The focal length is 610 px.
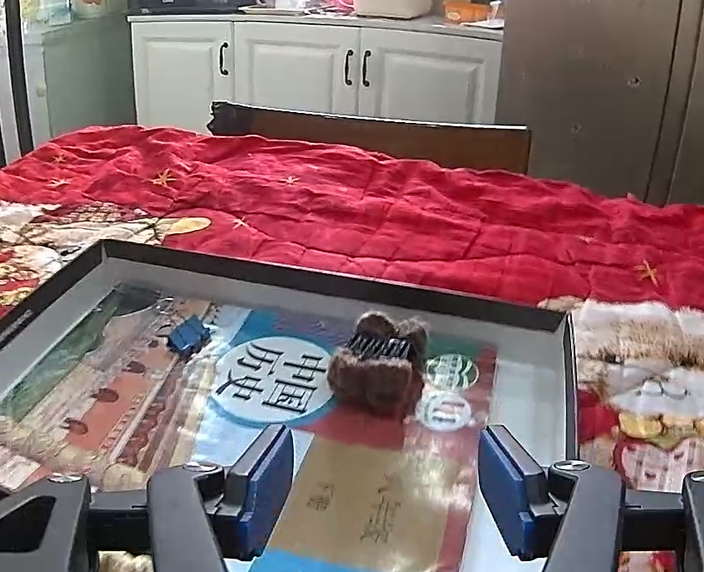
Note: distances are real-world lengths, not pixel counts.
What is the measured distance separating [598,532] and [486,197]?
0.531 m

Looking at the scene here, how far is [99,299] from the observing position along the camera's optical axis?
40.6 centimetres

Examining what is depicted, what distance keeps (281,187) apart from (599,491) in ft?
1.732

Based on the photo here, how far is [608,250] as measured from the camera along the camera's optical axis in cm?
49.9

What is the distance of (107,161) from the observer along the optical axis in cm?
67.0

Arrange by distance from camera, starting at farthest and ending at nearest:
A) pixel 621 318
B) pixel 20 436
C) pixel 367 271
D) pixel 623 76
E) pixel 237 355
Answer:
pixel 623 76, pixel 367 271, pixel 621 318, pixel 237 355, pixel 20 436

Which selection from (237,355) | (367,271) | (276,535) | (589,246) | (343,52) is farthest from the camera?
(343,52)

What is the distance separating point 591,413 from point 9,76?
203.1cm

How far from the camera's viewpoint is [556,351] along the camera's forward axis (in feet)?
1.131

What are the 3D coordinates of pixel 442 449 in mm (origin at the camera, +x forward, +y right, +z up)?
(299, 45, -81)

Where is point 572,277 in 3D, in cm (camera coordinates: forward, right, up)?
(45.7, 17.0, 0.7)

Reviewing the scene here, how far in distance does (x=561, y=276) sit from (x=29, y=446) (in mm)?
385

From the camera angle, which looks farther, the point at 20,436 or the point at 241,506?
the point at 20,436

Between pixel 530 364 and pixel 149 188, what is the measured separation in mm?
419

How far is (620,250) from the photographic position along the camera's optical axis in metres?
0.495

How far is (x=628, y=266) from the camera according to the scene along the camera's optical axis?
0.473m

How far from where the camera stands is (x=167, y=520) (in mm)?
77

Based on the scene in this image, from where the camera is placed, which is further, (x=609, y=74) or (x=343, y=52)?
(x=343, y=52)

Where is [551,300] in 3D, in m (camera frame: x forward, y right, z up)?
(0.431, 0.144, -0.011)

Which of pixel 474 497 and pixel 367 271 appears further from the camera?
pixel 367 271

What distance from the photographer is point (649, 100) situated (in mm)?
1250

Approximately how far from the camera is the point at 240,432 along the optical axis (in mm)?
307

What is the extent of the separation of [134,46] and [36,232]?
1864mm
